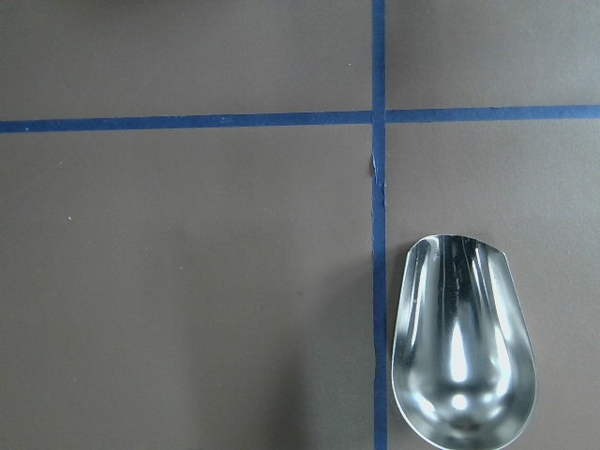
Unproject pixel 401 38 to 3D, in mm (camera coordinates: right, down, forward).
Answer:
(78, -144, 337)

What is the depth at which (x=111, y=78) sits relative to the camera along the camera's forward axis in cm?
35.3

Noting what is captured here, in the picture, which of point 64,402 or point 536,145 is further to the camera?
point 64,402

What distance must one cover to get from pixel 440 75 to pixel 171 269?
261 mm

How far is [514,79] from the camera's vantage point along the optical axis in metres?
0.33

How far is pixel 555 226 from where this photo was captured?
1.082ft

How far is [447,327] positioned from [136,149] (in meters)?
0.28

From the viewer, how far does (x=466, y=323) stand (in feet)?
1.04

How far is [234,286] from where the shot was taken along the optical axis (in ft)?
1.14

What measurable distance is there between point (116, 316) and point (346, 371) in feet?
0.62

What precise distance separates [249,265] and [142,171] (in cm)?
11.7

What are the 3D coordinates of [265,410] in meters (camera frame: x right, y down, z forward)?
(-0.028, 0.149, 0.345)

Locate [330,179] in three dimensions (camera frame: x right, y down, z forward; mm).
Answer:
(23, -35, 341)

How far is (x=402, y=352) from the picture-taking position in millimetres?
323

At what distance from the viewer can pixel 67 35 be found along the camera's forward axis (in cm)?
35.6

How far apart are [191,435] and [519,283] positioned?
0.28m

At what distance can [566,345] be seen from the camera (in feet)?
1.08

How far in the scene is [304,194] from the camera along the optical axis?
0.34 m

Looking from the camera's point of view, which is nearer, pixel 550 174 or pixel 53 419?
pixel 550 174

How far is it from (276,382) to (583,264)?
254 millimetres
